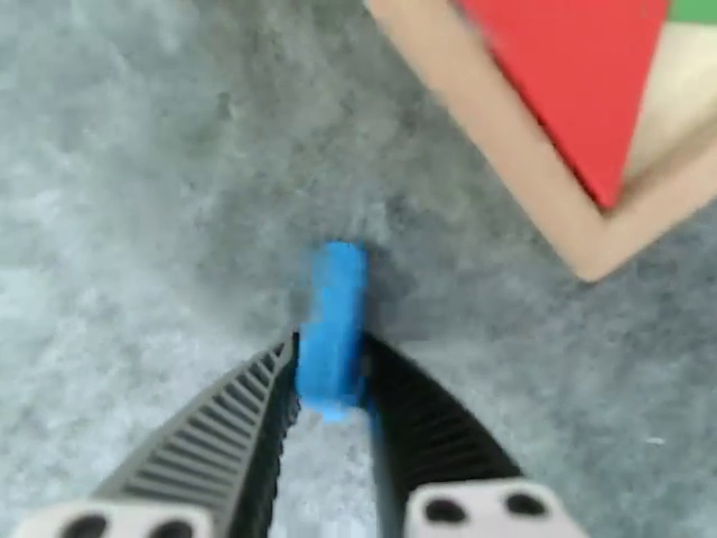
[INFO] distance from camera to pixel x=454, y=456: 0.09 metres
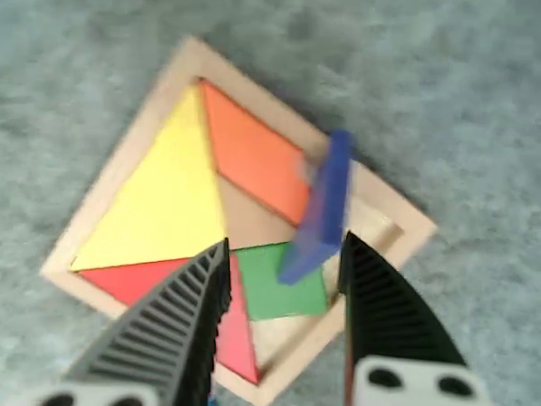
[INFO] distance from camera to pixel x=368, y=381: 0.07 metres
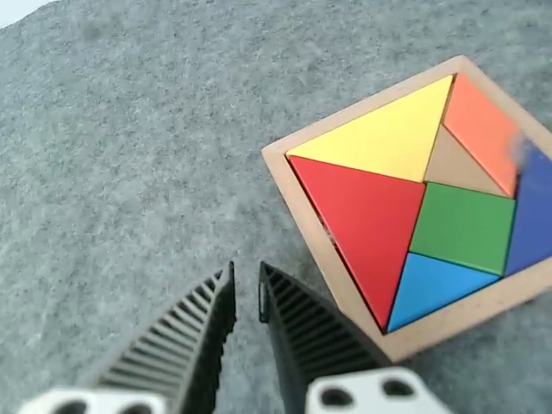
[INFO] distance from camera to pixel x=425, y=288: 0.15 metres
